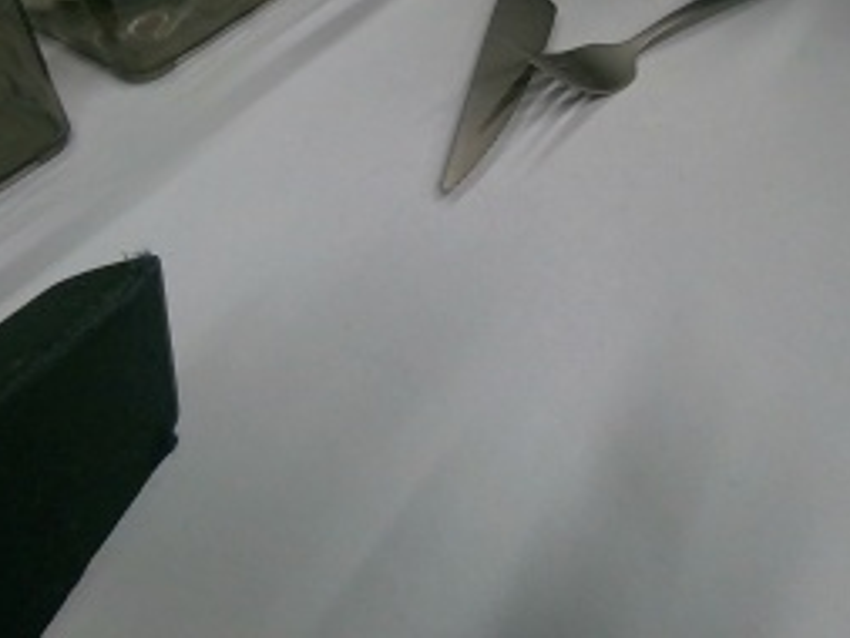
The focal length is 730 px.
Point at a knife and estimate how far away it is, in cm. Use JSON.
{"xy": [522, 18], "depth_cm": 25.3}
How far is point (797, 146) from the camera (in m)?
0.224
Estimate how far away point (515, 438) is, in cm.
15.5
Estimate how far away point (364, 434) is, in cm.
15.3
